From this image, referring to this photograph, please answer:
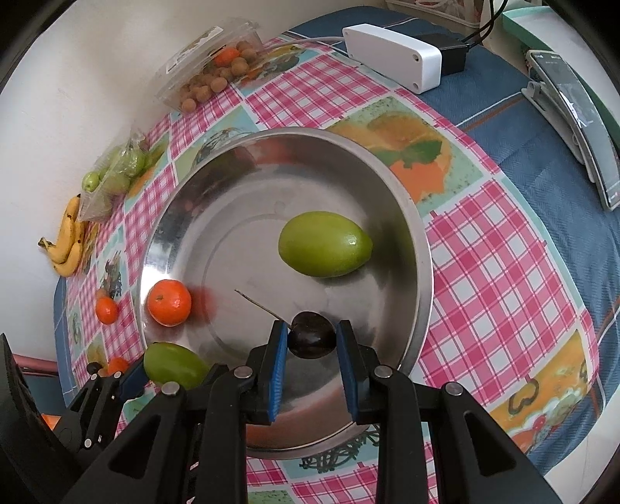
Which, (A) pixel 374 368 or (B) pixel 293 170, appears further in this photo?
(B) pixel 293 170

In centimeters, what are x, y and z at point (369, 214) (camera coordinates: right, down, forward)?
(3.8, -3.3, 14.5)

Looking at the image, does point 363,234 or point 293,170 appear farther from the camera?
point 293,170

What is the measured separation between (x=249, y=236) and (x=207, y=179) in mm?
69

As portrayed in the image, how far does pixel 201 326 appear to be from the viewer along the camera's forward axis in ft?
0.604

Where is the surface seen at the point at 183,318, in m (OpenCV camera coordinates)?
(-0.104, 0.043, 0.174)

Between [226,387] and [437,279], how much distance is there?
126mm

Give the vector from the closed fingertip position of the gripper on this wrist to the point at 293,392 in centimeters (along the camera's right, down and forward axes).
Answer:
(-1.1, 4.9, 1.6)

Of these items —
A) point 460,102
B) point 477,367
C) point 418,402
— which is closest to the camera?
point 418,402

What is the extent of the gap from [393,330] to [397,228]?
0.183ft

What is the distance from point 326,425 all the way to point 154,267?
0.640ft

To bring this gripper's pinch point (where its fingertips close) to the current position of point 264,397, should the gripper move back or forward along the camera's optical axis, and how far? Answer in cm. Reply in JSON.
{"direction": "back", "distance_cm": 6.1}

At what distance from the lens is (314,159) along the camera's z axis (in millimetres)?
159

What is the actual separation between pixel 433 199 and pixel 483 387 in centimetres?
12.7

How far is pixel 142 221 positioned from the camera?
255 mm

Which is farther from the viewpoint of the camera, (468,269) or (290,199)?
(290,199)

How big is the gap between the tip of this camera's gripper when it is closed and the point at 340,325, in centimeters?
2.4

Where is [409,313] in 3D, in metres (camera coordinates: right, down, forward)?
(0.050, 0.023, 0.108)

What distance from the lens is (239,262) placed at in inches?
7.22

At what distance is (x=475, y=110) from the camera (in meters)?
0.138

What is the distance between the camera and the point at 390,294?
0.132 meters

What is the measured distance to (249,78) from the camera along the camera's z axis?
9.75 inches

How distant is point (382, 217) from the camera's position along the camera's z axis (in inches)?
5.28

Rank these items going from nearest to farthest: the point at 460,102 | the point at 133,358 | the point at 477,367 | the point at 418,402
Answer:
1. the point at 418,402
2. the point at 477,367
3. the point at 460,102
4. the point at 133,358

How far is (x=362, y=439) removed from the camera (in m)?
0.121

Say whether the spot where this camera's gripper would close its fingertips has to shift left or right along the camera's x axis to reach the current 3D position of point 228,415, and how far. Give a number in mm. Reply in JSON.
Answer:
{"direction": "left", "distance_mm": 24}

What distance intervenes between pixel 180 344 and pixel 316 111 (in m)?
0.251
